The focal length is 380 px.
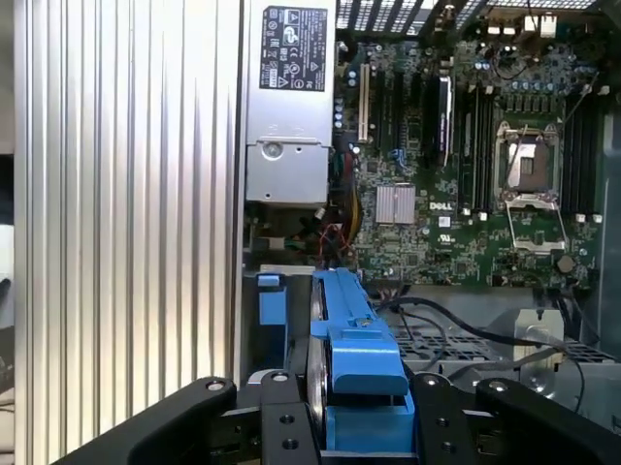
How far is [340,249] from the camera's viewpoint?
389 mm

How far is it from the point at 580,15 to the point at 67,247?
651 mm

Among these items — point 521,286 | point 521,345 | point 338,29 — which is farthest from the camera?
point 521,286

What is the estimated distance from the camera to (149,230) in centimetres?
46.3

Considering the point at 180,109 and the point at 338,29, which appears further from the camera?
the point at 180,109

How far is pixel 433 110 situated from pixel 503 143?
0.116 metres

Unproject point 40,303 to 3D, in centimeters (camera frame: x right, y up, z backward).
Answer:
(-33.5, -8.5, -46.3)

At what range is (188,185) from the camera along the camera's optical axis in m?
0.462

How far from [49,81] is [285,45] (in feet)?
1.117

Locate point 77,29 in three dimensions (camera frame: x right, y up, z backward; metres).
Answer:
(-0.284, 0.248, -0.454)

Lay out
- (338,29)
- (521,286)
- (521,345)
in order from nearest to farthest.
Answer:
(521,345) → (338,29) → (521,286)

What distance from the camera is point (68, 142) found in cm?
45.7

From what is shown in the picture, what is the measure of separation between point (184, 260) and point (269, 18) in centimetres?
29.0

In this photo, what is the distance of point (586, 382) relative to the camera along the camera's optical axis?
14.76 inches

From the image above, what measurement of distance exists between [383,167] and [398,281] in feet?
0.444

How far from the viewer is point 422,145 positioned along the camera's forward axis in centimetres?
42.6

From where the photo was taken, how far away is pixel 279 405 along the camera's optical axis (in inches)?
3.38

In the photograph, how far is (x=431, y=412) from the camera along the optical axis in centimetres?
8.4

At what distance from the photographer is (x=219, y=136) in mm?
462

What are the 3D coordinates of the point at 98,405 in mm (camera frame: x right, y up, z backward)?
(-262, -210, -461)

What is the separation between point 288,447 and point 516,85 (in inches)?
19.13

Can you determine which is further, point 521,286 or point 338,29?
point 521,286

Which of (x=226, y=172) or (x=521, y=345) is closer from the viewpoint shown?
(x=521, y=345)
